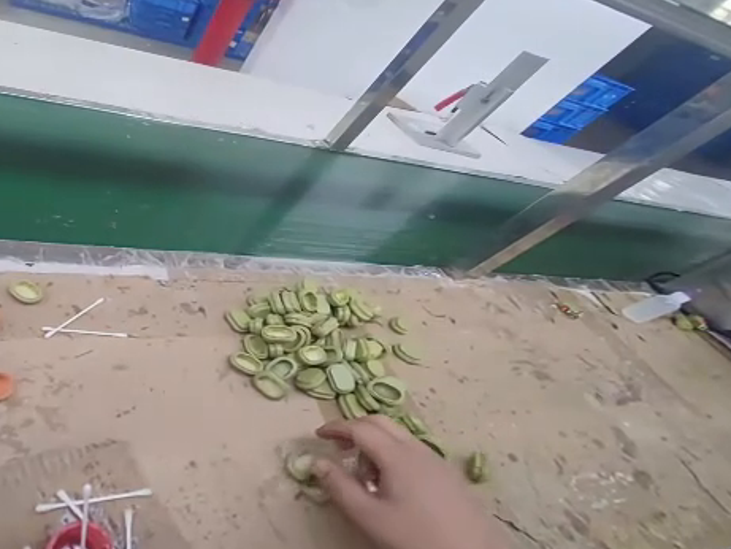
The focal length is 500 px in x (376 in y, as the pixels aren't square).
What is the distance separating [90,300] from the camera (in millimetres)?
423

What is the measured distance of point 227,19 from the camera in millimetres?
1599

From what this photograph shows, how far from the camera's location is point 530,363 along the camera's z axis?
30.18 inches

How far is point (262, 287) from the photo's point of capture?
22.80 inches

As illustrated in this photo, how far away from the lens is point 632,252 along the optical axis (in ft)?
6.43

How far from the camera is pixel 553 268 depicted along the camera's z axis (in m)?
1.67

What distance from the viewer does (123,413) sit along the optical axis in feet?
1.23

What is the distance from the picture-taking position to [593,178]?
709 mm

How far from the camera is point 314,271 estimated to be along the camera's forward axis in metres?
0.66
